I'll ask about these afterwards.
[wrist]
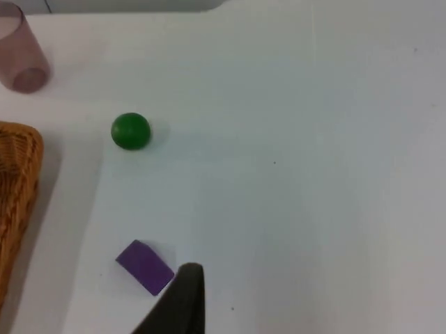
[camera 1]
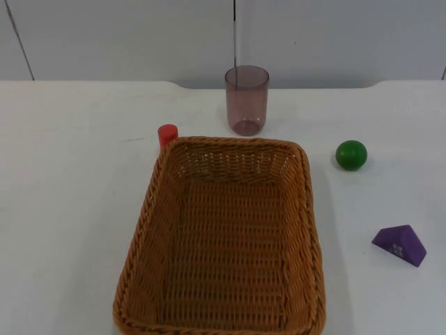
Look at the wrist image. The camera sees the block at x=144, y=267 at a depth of 41.7 cm.
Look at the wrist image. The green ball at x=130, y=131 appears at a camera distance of 48.8 cm.
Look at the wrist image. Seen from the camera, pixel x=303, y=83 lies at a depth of 55.1 cm.
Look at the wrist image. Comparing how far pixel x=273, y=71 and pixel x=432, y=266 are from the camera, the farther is pixel x=273, y=71.
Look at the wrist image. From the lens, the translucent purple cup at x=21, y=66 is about 54.7 cm away.
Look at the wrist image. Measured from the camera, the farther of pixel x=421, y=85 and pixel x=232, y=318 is pixel x=421, y=85.
